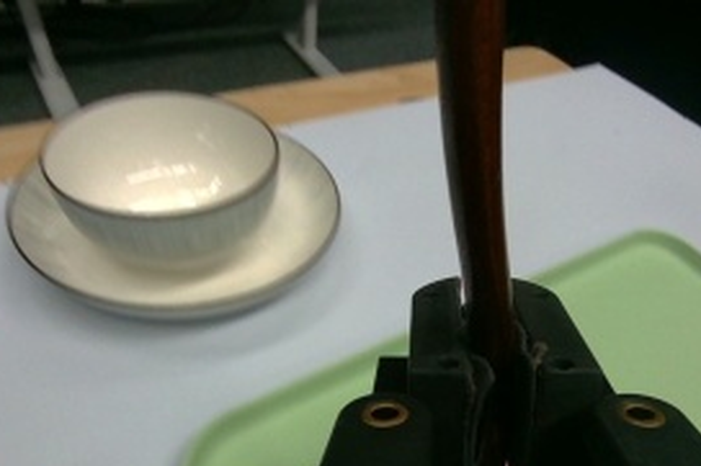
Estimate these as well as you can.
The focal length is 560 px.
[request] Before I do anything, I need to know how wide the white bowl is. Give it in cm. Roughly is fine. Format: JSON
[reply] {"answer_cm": 11}
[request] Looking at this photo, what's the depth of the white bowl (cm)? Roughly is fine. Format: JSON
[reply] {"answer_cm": 33}
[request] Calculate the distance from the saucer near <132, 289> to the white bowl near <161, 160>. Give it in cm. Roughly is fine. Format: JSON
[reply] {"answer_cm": 9}
